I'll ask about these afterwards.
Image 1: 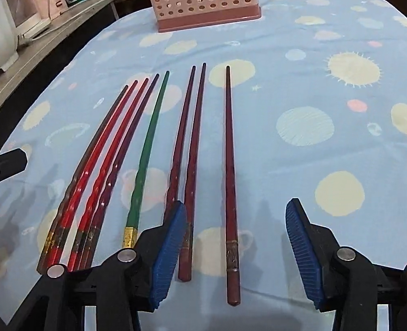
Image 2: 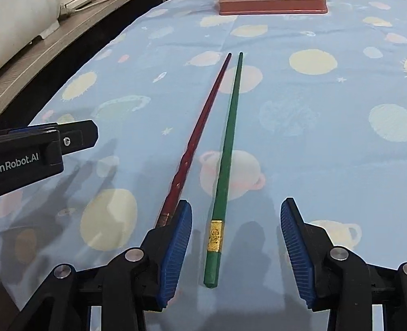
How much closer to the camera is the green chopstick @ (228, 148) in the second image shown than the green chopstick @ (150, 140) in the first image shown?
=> 0.04 meters
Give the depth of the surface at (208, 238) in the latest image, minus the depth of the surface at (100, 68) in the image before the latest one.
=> -0.22 meters
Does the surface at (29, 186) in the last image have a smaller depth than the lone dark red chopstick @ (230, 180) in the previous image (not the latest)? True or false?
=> false
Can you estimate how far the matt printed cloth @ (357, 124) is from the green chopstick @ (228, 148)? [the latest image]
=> 0.10 meters
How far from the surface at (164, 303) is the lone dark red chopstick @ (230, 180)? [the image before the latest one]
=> 0.10 meters
